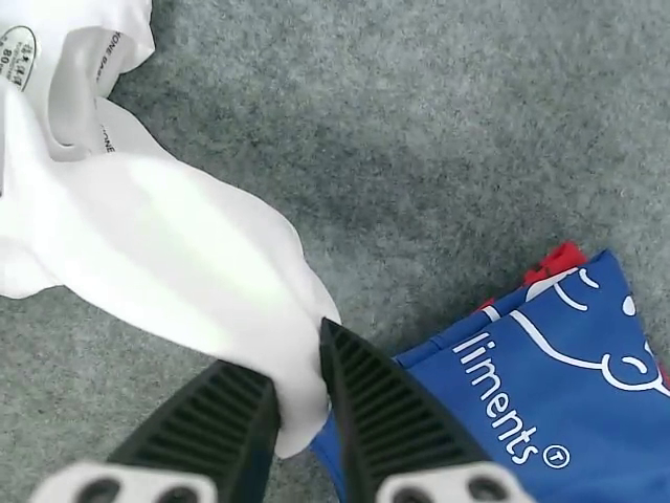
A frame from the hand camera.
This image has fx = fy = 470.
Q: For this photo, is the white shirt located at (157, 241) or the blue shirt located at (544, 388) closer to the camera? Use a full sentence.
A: In the depth comparison of the white shirt located at (157, 241) and the blue shirt located at (544, 388), the closer one is the white shirt.
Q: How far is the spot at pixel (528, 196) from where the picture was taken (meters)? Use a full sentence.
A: In this image, the depth of the spot at pixel (528, 196) is roughly 0.279 m.
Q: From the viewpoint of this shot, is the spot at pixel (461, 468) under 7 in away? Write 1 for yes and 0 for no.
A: 1
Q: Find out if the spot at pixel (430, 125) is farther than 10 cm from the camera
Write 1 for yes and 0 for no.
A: 1
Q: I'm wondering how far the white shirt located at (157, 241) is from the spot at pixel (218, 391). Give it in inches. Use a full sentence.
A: As the crow flies, the spot at pixel (218, 391) to the white shirt located at (157, 241) is 1.7 in.
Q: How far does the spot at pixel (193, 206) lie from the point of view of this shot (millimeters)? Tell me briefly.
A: The depth of the spot at pixel (193, 206) is 121 mm.
